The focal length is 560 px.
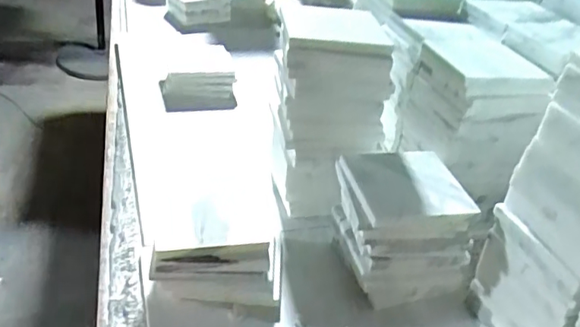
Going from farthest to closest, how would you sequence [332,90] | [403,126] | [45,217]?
[45,217]
[403,126]
[332,90]

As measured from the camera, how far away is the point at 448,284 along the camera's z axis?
537 millimetres

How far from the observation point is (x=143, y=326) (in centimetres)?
49.5

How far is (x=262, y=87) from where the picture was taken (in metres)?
0.928

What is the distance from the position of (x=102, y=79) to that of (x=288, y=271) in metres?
1.590

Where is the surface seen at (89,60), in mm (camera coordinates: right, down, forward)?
(-689, -353, 1913)

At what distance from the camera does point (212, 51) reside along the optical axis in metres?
0.870

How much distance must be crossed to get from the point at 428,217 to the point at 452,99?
15.5 centimetres

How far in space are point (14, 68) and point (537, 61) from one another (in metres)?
1.721

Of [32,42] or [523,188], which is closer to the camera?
[523,188]

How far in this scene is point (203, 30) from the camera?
2.895 ft

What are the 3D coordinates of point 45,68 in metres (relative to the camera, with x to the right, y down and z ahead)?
(-0.818, -0.318, 1.862)

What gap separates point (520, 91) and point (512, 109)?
1.17 inches

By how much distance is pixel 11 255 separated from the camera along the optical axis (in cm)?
156.5

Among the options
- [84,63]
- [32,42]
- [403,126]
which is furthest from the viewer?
[84,63]

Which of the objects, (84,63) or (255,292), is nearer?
(255,292)

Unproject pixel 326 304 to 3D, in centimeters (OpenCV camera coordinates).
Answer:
(3.7, 14.6, 57.9)

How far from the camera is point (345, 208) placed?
571mm

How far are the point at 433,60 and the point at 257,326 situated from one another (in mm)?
320

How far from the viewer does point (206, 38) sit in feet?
3.016

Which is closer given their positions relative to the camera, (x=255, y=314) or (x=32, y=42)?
(x=255, y=314)

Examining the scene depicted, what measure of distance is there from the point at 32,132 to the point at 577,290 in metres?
2.041

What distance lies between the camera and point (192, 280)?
500mm
